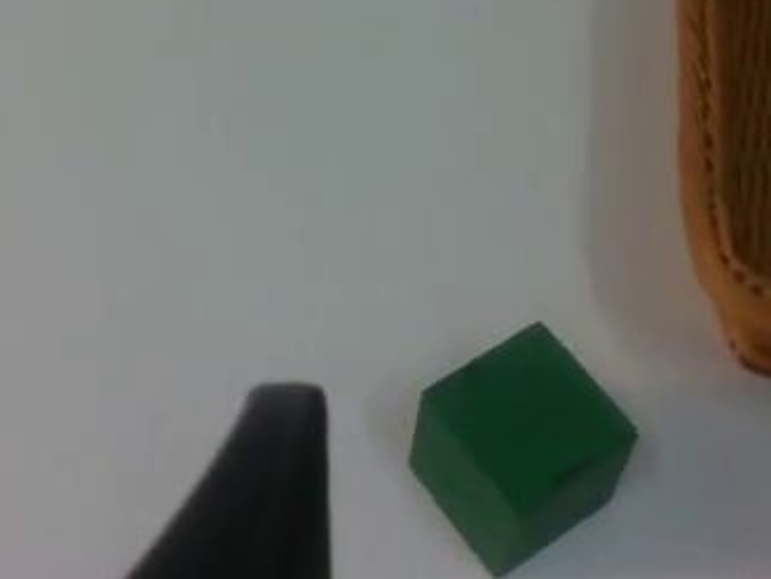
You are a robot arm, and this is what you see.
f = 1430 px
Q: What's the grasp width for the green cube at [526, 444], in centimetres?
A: 6.4 centimetres.
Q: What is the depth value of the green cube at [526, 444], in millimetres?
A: 438 millimetres.
